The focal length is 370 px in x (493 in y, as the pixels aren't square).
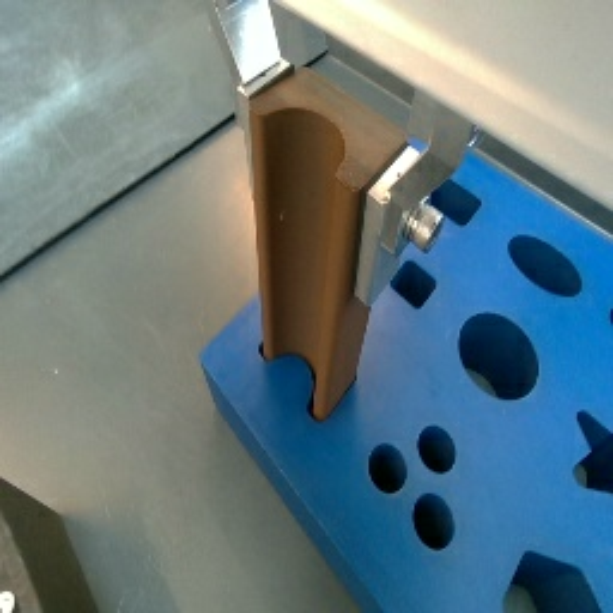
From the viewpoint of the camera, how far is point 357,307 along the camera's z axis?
14.2cm

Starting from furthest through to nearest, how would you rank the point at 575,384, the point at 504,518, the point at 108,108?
1. the point at 108,108
2. the point at 575,384
3. the point at 504,518

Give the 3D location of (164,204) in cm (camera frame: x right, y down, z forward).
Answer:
(-12.2, -6.9, 33.6)

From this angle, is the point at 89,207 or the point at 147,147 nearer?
the point at 89,207

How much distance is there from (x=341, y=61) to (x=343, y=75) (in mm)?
23

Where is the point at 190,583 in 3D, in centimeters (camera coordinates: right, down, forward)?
(-5.9, 11.2, 20.0)

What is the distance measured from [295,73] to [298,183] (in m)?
0.03

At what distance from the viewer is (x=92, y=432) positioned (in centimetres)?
24.1

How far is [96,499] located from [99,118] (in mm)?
246

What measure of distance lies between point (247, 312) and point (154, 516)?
0.343 feet

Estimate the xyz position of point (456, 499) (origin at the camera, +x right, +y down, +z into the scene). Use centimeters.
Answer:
(7.1, 6.5, 16.8)

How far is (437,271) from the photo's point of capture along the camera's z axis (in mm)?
229

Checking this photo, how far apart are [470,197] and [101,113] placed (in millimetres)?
315

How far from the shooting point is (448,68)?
0.07 meters

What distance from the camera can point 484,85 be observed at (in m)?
0.07

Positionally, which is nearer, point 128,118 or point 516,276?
point 516,276

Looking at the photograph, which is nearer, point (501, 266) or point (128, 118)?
point (501, 266)

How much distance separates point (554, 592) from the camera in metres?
0.17

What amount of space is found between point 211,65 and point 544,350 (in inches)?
13.77

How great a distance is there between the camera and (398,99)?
40.1 cm

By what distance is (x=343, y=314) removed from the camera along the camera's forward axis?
13.5 cm

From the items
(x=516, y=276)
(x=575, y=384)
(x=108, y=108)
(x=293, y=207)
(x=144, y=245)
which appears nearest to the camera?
(x=293, y=207)

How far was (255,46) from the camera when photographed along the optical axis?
127mm
